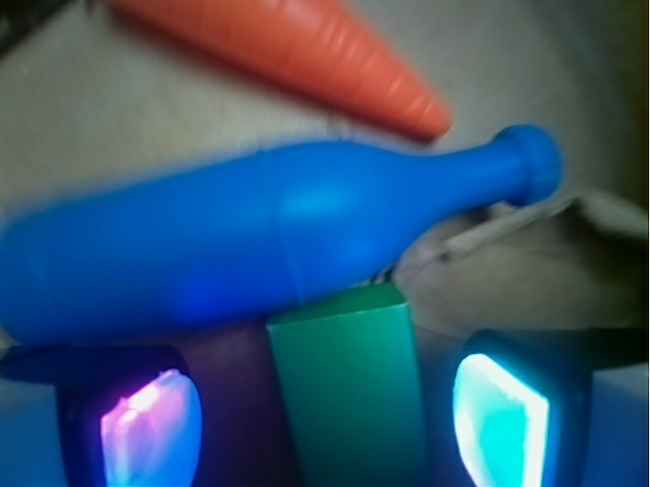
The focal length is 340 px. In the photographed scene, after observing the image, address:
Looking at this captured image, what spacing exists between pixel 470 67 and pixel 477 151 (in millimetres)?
34

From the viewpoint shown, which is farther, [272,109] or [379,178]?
[272,109]

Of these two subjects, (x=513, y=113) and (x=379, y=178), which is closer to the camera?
(x=379, y=178)

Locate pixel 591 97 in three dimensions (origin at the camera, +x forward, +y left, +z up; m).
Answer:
(0.085, -0.079, 0.042)

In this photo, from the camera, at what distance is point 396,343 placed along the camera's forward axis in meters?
0.068

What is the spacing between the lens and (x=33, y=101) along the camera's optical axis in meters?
0.085

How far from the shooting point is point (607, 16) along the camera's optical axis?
0.260 ft

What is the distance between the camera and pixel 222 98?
8.5cm

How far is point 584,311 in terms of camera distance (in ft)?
0.270

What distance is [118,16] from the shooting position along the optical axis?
8.4cm

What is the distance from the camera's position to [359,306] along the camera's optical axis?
0.068 m

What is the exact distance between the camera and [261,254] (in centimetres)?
5.6

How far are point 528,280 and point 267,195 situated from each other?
0.225ft

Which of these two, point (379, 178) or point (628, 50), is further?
point (628, 50)

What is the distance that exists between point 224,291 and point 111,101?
6.6cm

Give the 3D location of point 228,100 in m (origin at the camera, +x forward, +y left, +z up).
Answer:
(0.085, 0.021, 0.038)

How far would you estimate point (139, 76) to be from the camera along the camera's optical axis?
8.5cm

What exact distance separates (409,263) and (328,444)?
44 mm

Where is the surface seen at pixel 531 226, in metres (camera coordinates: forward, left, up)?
(0.077, -0.053, 0.005)

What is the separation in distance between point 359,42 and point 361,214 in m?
0.040
